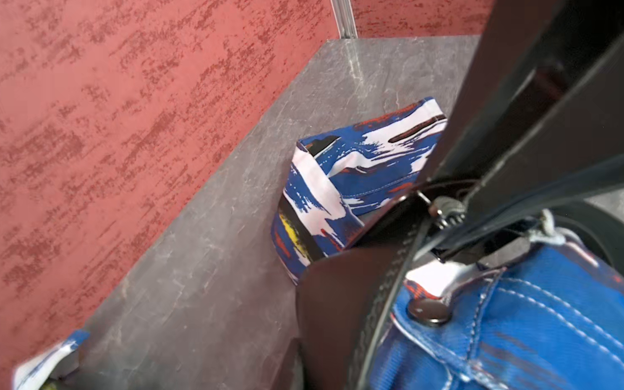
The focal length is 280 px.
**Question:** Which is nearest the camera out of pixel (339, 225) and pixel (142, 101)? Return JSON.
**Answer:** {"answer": "pixel (339, 225)"}

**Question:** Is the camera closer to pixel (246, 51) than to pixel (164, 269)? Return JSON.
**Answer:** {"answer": false}

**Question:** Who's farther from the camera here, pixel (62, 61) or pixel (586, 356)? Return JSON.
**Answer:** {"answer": "pixel (62, 61)"}

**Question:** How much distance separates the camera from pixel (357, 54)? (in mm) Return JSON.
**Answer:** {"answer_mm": 649}

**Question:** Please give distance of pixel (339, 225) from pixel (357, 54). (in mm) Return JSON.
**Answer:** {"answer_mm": 455}

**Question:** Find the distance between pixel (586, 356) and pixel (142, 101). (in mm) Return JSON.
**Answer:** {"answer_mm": 543}

